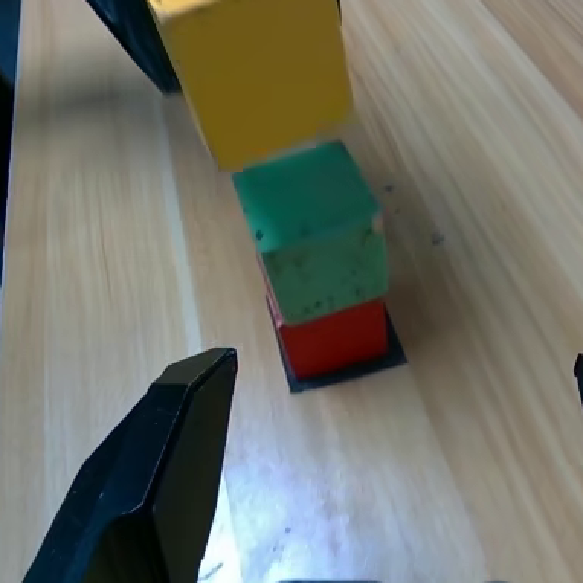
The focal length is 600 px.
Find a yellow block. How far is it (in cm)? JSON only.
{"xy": [254, 45], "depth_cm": 13.3}
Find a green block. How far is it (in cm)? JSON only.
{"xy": [312, 209], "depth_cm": 19.2}
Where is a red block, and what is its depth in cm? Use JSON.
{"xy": [350, 336], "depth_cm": 23.3}
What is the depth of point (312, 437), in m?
0.230
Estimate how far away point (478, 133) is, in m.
0.324
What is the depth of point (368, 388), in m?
0.240
